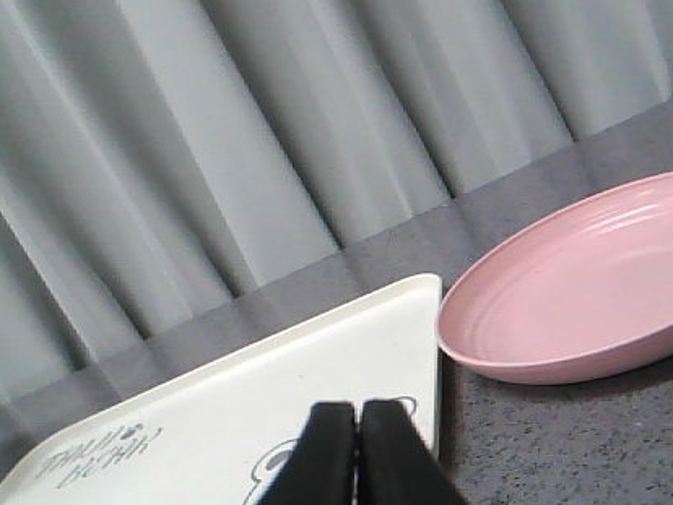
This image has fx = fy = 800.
How far across, left or right, is the pink plate from the jaws? (in mm) Return JSON. Count right as positive.
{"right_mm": 151}

If the end effector travels 200 millimetres straight along where it's pointed, does it stop short of the pink plate? Return JSON.
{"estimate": true}

